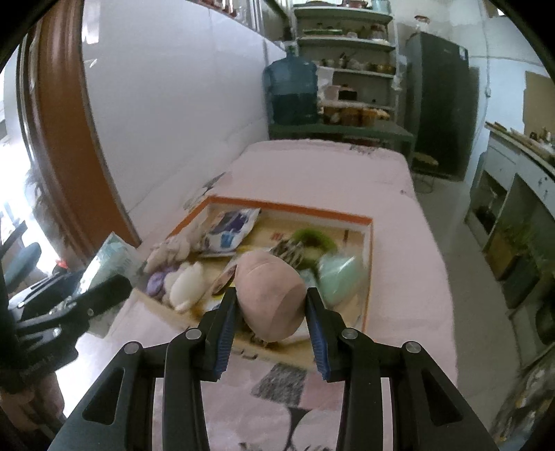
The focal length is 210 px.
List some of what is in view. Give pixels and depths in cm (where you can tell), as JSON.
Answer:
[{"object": "blue-and-white packet", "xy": [232, 229], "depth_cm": 30.6}, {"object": "pink bedspread", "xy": [312, 167], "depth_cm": 54.1}, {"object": "white plush", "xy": [187, 283], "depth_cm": 22.4}, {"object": "water jug", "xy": [291, 92]}, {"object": "green fuzzy ring", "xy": [314, 243]}, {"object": "dark fridge", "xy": [439, 104]}]

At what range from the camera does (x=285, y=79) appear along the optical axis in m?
0.923

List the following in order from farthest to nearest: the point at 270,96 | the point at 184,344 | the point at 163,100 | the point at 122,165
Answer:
the point at 270,96 > the point at 163,100 > the point at 122,165 > the point at 184,344

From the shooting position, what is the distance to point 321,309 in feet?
0.315

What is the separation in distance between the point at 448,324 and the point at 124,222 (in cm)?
52.9

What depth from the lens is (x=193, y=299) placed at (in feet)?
0.719

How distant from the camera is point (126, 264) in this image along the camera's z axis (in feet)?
0.410

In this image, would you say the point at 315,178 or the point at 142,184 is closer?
the point at 142,184

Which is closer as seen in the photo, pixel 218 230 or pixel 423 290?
pixel 423 290

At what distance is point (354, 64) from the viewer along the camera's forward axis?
1450 millimetres

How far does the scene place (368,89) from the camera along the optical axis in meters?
1.701

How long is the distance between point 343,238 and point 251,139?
72.5 centimetres

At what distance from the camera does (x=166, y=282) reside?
0.241 meters

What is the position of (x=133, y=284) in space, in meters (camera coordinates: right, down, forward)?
(-0.104, 0.035, 0.130)

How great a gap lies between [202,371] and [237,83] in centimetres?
86.8

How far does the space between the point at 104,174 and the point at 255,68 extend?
0.887 m

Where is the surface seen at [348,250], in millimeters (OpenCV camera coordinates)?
(108, 20, 300)

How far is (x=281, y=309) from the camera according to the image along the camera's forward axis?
0.098m
